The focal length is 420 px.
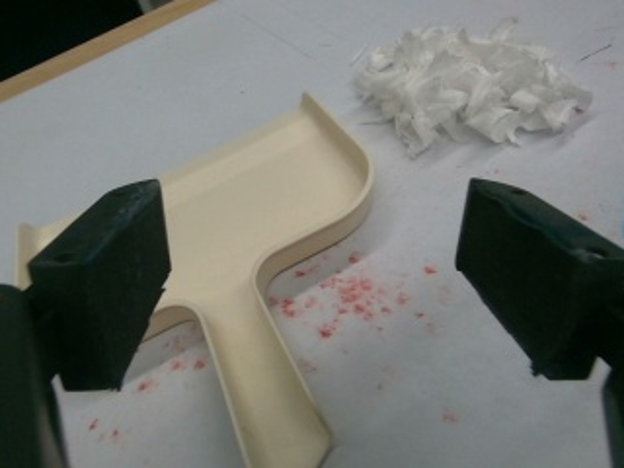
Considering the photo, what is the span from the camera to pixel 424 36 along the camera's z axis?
0.803 feet

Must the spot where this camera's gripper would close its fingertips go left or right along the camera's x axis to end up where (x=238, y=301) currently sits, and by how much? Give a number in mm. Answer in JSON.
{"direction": "left", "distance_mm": 32}

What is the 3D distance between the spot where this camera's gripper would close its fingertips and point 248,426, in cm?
8.8

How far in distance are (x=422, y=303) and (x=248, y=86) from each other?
0.195m

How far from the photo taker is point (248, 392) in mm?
158

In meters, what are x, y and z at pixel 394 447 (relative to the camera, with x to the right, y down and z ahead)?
(0.027, 0.070, 0.140)

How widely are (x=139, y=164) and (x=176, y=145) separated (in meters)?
0.026

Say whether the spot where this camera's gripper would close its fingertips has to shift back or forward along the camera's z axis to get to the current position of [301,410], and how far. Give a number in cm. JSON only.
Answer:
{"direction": "forward", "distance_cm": 4.4}

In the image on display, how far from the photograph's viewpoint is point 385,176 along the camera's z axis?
0.708ft

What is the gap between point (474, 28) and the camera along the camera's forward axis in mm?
286

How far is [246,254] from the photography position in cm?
19.8

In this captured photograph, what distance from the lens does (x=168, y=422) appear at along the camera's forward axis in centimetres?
15.6

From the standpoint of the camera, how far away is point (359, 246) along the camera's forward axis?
19.1 cm

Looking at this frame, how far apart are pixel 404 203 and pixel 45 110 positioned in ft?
0.945

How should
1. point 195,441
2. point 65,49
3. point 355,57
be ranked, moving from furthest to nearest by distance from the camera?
1. point 65,49
2. point 355,57
3. point 195,441

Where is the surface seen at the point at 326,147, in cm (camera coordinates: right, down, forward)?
(0.8, -4.8, 23.4)

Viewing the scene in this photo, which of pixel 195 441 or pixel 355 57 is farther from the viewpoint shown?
pixel 355 57

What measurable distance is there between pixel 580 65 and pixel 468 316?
0.176m

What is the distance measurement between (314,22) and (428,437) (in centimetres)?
30.2

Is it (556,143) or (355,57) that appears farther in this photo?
(355,57)

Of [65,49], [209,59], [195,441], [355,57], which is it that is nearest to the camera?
[195,441]

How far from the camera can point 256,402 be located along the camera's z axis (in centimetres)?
15.5

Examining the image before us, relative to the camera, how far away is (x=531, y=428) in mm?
137

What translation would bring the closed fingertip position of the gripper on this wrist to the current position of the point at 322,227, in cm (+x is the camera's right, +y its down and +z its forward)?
(0.5, 0.2, 7.3)

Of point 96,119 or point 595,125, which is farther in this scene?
point 96,119

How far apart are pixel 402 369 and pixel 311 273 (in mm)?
56

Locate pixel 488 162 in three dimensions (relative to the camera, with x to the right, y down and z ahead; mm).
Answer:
(86, -35, 210)
